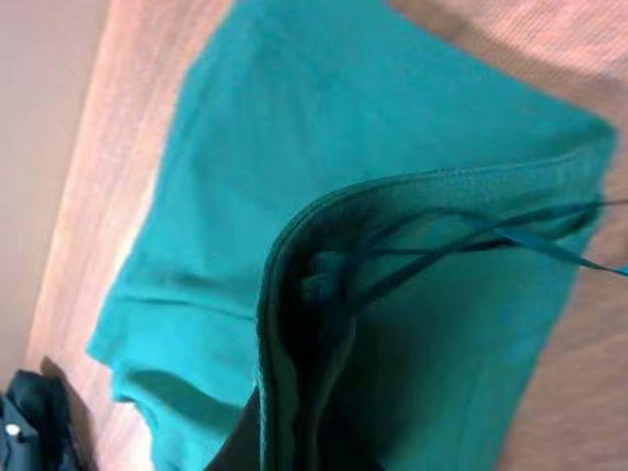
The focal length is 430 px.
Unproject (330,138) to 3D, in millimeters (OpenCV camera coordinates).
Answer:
(9, -53, 229)

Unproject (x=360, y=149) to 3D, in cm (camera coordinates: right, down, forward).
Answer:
(2.4, -4.4, 21.8)

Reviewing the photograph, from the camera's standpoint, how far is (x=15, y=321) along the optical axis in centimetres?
65.9

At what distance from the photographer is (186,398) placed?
360 millimetres

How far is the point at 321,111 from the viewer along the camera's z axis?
23.0 cm

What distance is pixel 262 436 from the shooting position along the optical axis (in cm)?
6.3

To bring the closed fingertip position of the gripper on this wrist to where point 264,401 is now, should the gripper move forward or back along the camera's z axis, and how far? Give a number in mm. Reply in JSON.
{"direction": "back", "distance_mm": 21}

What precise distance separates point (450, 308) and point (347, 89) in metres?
0.118

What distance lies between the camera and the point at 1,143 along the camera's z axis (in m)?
0.412

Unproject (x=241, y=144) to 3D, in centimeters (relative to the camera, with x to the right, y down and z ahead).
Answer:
(-4.7, -5.9, 27.3)

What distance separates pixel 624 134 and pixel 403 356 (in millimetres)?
120

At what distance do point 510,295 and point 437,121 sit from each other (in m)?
0.080

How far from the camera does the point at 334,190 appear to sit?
0.227 metres

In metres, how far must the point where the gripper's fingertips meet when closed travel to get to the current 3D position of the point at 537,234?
0.119

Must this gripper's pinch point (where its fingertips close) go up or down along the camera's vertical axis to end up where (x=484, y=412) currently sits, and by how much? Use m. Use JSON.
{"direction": "down", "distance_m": 0.043}

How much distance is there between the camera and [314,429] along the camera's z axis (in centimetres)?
6.6

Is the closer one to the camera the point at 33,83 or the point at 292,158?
the point at 292,158

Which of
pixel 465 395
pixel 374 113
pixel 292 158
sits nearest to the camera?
pixel 465 395

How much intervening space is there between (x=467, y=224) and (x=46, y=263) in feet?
2.009

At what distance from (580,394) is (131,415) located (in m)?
0.461

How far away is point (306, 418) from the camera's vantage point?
0.072m

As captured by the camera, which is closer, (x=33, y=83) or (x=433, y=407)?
(x=433, y=407)

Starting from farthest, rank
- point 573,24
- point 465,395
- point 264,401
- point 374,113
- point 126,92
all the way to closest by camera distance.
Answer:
point 126,92, point 374,113, point 465,395, point 573,24, point 264,401

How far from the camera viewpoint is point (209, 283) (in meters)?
0.315

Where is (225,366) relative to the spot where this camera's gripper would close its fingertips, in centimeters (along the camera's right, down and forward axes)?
(-6.6, 6.7, 23.2)

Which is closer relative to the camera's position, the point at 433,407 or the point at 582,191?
the point at 582,191

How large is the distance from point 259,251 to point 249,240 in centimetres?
1.2
